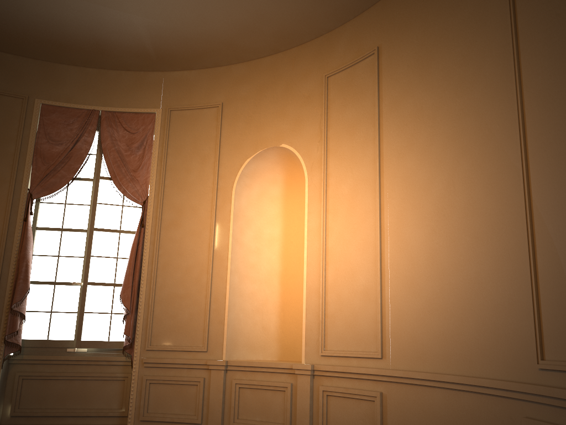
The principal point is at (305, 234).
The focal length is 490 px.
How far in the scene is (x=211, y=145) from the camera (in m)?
5.62

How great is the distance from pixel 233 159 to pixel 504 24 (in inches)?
125

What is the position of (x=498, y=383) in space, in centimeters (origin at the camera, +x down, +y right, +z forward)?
(86, 113, 286)

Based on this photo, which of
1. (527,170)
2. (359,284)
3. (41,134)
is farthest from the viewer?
(41,134)

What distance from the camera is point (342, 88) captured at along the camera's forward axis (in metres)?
4.87

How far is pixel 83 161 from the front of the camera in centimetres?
569

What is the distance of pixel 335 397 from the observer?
428 centimetres

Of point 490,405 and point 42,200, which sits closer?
point 490,405

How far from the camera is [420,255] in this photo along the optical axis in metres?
3.77

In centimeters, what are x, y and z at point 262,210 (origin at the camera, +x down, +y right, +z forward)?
(-28, -50, 560)

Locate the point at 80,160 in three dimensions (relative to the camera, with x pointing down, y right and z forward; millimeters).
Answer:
(-866, -2597, 5666)

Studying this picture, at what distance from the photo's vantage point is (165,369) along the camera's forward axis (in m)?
5.17

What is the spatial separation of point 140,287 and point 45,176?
1.66 meters

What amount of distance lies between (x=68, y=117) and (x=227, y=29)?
218 cm

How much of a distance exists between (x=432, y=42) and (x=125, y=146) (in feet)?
12.0

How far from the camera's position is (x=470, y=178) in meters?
3.37

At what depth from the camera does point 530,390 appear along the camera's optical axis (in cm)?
260

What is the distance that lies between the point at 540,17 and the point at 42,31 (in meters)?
4.90

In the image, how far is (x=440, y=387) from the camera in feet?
11.2

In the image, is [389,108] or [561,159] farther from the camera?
[389,108]

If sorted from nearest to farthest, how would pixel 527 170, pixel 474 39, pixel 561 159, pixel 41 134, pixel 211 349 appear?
pixel 561 159 → pixel 527 170 → pixel 474 39 → pixel 211 349 → pixel 41 134

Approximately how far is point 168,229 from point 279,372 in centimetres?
206

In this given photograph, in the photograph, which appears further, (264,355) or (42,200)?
(42,200)
